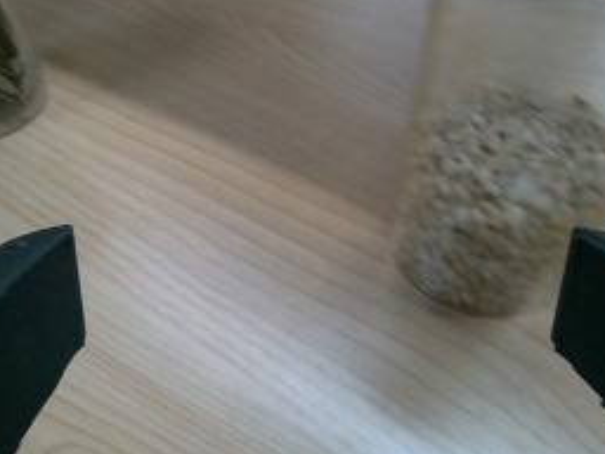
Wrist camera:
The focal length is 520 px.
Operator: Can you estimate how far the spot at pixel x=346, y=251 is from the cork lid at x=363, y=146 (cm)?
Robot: I can't see the cork lid here.
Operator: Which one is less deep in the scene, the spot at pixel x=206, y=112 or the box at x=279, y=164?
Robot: I can't find the box in this picture.
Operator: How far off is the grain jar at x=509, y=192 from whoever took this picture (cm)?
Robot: 14.3 cm.
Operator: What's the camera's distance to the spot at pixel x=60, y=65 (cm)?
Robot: 29.1 cm.
